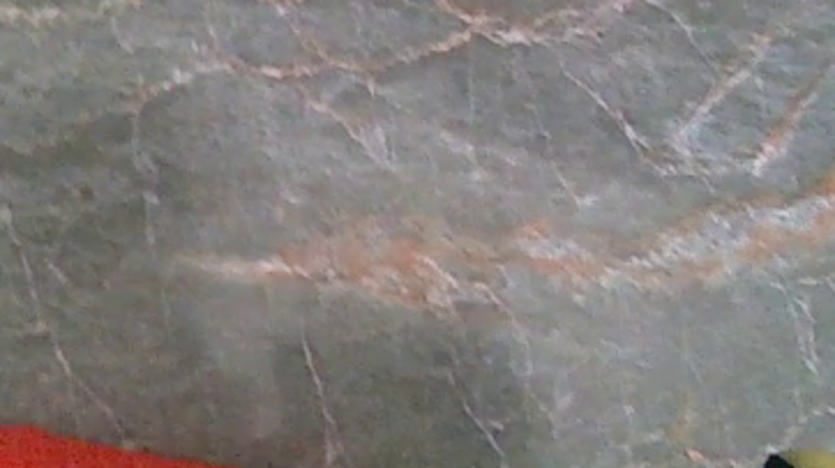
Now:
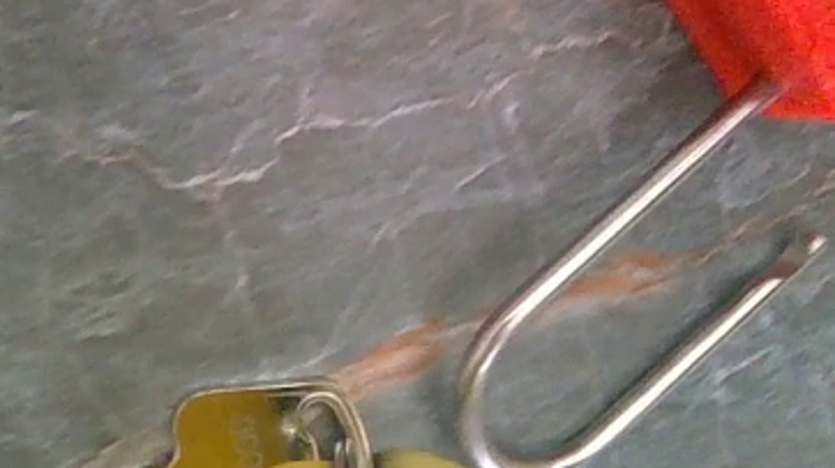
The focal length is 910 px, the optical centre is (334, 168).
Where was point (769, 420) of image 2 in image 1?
out of view
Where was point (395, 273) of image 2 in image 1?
out of view
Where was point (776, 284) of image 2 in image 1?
out of view
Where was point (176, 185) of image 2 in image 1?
out of view
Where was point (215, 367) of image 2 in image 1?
out of view
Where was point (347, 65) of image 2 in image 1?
out of view
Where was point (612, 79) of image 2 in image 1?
out of view
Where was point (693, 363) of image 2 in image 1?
out of view
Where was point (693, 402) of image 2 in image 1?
out of view
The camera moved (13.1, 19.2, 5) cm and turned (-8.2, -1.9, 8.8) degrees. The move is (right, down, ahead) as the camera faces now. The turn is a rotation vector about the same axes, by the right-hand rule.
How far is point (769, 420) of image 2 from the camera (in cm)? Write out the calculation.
In image 1: out of view, so can't triangulate
Depth by eye: about 13.0 cm
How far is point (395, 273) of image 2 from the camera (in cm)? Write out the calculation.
In image 1: out of view, so can't triangulate
Depth by eye: about 11.3 cm
